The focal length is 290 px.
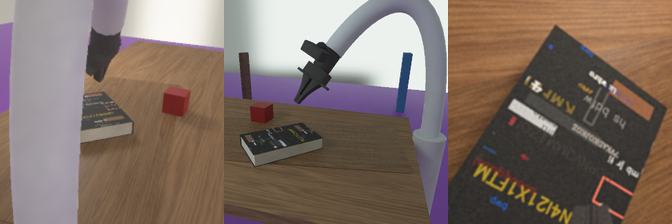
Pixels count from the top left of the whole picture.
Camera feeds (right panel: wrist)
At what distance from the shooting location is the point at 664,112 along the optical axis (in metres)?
0.25

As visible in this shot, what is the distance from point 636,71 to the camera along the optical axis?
0.944ft

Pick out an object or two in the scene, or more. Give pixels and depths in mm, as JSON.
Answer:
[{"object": "book", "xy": [545, 164], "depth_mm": 204}]

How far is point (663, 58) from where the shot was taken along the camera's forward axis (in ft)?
1.00

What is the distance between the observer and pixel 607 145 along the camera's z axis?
22.3cm

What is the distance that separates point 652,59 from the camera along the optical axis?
29.9 centimetres

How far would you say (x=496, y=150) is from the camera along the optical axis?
0.20m

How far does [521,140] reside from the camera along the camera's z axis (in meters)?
0.20
